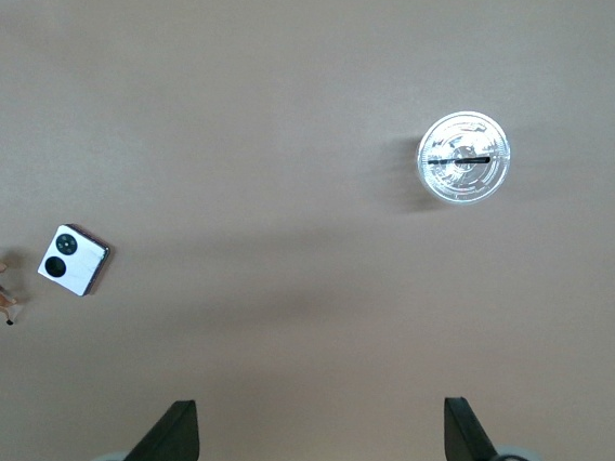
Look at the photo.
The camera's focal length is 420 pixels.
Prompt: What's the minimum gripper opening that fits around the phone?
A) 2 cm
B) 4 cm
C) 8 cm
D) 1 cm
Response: C)

